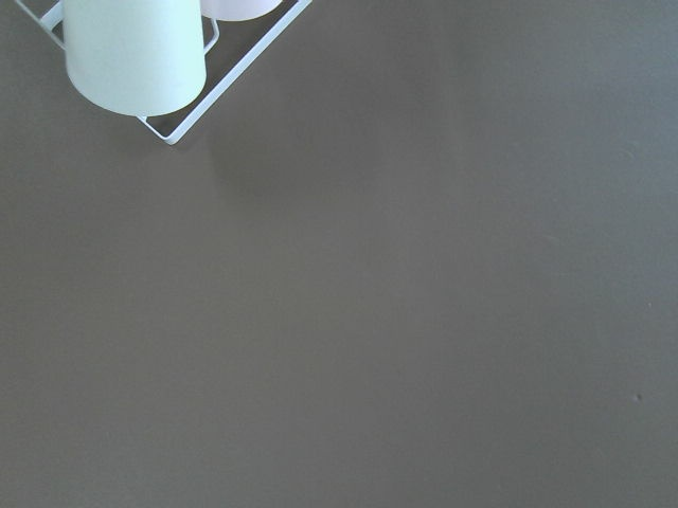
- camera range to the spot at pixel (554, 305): 29cm
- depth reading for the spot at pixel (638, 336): 29cm
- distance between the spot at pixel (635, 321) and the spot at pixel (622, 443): 7cm
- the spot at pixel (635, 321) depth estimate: 29cm
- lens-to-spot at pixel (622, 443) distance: 29cm
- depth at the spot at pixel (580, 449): 29cm
